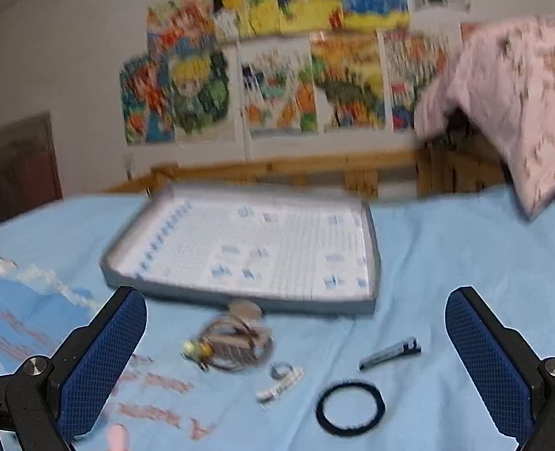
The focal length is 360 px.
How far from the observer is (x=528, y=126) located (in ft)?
1.474

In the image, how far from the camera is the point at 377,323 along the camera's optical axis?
14.42 inches

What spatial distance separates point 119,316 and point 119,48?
1595mm

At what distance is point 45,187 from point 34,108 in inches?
16.67

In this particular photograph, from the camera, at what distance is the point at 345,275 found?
0.458m

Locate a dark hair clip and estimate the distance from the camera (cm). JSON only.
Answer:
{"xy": [391, 353], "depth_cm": 29.1}

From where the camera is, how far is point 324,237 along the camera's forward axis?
0.527 meters

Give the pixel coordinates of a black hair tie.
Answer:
(350, 408)

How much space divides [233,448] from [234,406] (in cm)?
4.9

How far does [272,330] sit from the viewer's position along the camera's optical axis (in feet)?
1.241

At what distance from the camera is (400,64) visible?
116.1cm

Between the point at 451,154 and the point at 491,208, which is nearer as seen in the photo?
the point at 491,208

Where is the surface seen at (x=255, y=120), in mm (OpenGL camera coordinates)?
(-86, 397, -1318)

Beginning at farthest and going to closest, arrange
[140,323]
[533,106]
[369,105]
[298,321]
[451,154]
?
[369,105] > [451,154] > [533,106] > [298,321] > [140,323]

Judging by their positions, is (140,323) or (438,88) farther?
(438,88)

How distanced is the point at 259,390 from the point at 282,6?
1.302 metres

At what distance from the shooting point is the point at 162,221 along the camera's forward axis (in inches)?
22.31

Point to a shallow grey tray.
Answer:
(368,255)

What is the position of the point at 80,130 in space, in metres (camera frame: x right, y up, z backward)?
(-0.943, 0.428, -1.464)

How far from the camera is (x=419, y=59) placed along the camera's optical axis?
3.748 feet
